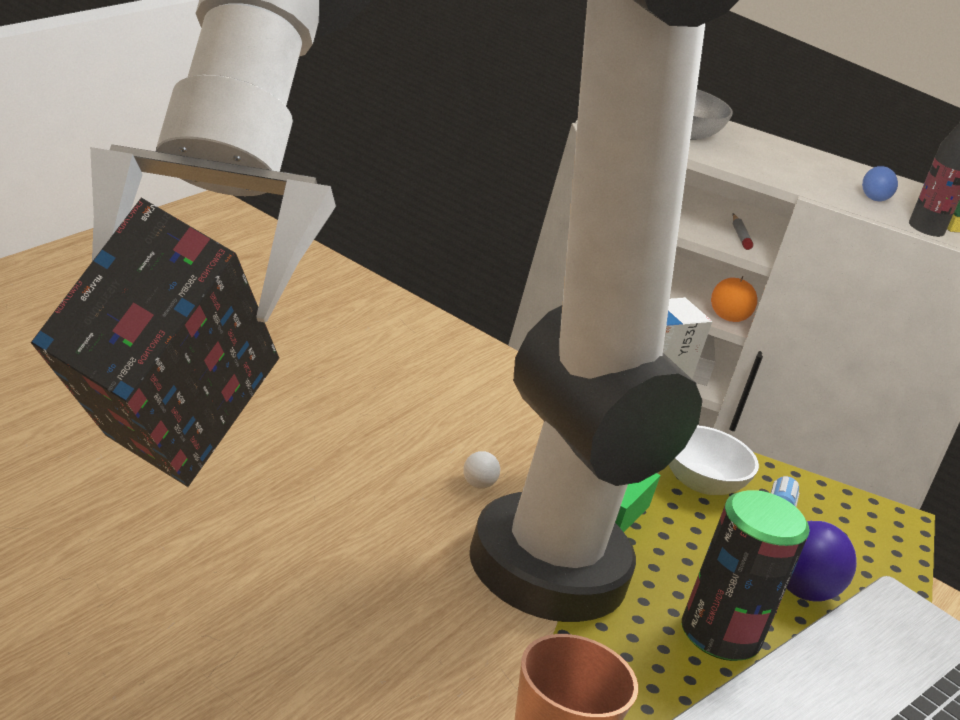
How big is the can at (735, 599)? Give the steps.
Actual size ≈ 13.4 cm
Endpoints: (714, 656), (776, 495)
Size in the image = √((776 − 714)² + (656 − 495)²) = 173 px
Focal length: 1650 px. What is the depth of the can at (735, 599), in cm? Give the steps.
Depth = focal length × actual size / size in the image = 1650 × 13.4 / 173 = 127.8 cm
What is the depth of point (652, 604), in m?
1.319
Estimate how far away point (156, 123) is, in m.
1.644
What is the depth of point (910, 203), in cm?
271.6
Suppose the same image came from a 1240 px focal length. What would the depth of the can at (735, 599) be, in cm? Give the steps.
Depth = focal length × actual size / size in the image = 1240 × 13.4 / 173 = 96.0 cm
